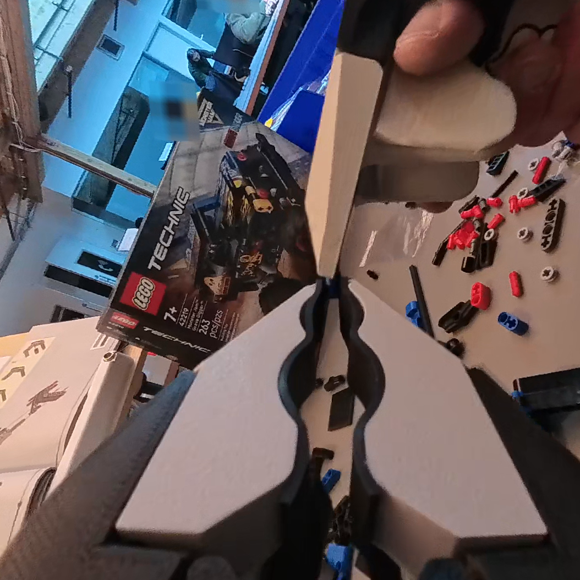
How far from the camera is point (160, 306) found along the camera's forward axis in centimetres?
38.0

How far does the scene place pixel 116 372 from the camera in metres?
0.408

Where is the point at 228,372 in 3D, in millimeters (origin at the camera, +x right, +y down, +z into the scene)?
(-13, 18, 95)

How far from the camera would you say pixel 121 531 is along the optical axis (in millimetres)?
64

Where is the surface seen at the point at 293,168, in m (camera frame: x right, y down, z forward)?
(0.007, -0.132, 0.506)

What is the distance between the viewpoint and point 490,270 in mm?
260

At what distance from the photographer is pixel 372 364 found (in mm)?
94

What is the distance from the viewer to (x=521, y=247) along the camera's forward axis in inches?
9.56

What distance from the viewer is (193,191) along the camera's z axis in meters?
0.433

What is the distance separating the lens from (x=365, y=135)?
135 mm

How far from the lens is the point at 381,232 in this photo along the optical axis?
1.365 feet

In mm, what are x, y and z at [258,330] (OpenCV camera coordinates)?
(-7, 10, 109)
